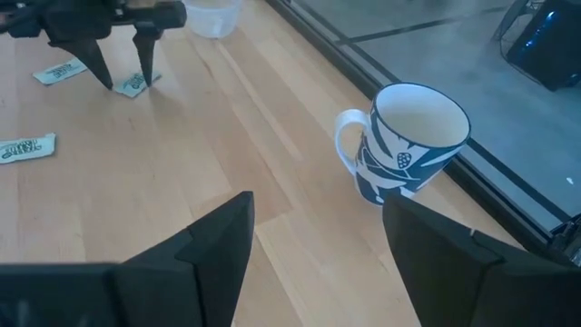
Right now, the blue-patterned mug at <408, 141> is 155 mm from the gripper tips.
